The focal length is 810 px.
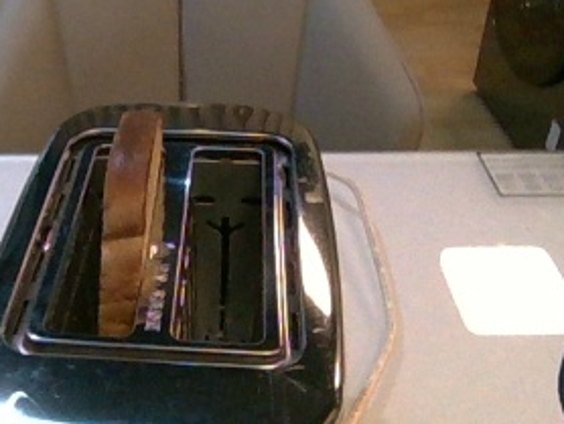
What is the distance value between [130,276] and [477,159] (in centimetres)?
53.9

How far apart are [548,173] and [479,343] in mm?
250

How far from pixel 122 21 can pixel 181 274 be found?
0.593m

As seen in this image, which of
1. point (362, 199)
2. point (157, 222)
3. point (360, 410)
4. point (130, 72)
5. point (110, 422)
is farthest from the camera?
point (130, 72)

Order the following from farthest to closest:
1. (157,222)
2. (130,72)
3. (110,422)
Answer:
(130,72)
(157,222)
(110,422)

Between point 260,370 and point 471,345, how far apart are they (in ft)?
1.075

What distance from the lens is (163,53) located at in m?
0.906

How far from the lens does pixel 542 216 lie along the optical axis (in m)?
0.741

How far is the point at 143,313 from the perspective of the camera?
333mm

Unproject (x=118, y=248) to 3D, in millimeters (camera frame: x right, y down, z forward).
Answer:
(-69, 16, 339)

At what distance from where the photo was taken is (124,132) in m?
0.376

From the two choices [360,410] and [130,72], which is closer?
[360,410]

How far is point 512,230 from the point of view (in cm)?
72.1

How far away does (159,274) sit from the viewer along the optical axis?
0.351 meters

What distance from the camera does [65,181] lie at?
40.7 cm

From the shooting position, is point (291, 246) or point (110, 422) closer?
point (110, 422)

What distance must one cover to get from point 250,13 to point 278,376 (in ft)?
2.175

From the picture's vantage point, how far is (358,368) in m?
0.569

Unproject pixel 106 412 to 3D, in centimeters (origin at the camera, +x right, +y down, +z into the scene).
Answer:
(-6.3, 7.2, 28.6)

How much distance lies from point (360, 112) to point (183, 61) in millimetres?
208

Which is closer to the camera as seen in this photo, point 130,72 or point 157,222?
point 157,222

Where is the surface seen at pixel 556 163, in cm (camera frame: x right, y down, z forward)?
(25.6, -4.7, 80.6)

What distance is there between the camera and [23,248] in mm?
358
